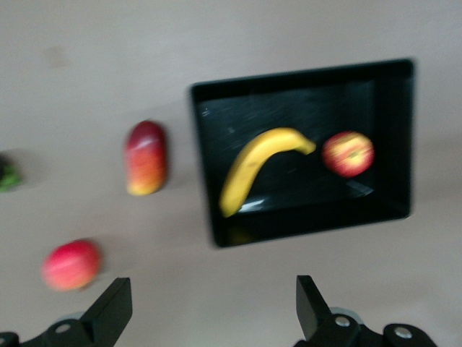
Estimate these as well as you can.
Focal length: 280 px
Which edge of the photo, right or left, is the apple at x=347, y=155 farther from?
Left.
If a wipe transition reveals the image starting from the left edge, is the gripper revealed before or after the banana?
Before.
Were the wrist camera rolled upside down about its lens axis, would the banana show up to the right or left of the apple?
Right.
